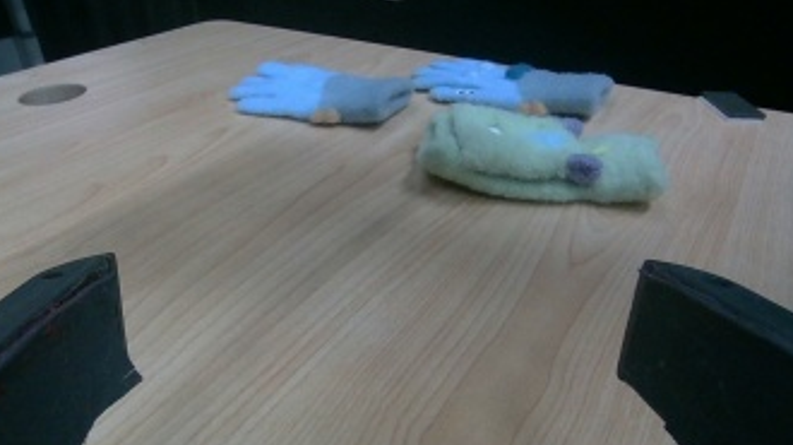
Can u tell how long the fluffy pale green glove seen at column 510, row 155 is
Roughly 11.4 cm

